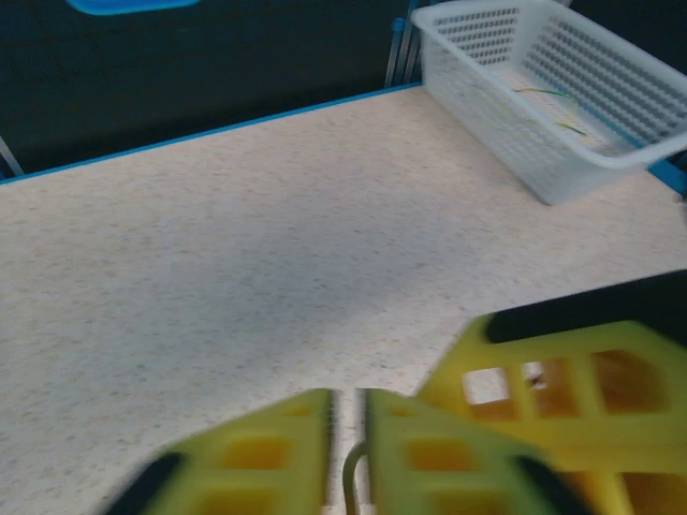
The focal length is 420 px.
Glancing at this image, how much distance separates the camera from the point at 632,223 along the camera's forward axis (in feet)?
1.665

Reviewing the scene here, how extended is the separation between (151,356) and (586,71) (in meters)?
0.682

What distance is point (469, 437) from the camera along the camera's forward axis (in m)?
0.069

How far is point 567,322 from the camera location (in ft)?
0.251

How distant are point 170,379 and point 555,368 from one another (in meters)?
0.323

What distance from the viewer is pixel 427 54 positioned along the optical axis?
0.575 m

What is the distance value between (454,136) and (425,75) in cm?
11.1

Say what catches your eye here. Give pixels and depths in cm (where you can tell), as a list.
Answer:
- basket (505, 102): 47.4 cm
- olive strand (349, 479)

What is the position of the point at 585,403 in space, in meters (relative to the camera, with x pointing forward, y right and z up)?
(0.073, 0.043, -0.026)

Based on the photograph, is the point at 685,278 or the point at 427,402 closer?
the point at 685,278

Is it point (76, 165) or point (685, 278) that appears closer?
point (685, 278)

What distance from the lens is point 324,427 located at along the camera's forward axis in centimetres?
7.5

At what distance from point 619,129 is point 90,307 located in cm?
69.4

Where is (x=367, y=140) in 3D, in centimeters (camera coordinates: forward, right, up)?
(55.0, 3.2, 15.4)

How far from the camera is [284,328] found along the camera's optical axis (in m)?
0.374

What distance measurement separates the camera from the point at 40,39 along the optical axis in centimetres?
38.7

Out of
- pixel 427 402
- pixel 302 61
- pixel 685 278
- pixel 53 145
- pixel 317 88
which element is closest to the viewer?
pixel 685 278

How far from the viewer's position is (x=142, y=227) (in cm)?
42.4
